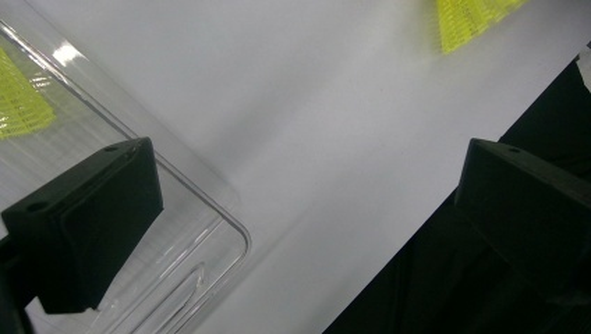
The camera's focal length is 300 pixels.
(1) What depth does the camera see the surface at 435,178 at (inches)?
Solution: ~9.0 inches
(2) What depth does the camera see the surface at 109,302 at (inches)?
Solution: ~7.4 inches
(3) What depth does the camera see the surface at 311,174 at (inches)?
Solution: ~8.1 inches
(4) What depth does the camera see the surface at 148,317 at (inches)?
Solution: ~7.7 inches
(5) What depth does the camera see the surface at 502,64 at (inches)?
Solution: ~8.9 inches
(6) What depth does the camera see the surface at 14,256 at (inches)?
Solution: ~2.2 inches
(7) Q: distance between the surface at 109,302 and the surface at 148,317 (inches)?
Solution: ~1.0 inches
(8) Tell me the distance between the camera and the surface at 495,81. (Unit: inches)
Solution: ~8.9 inches
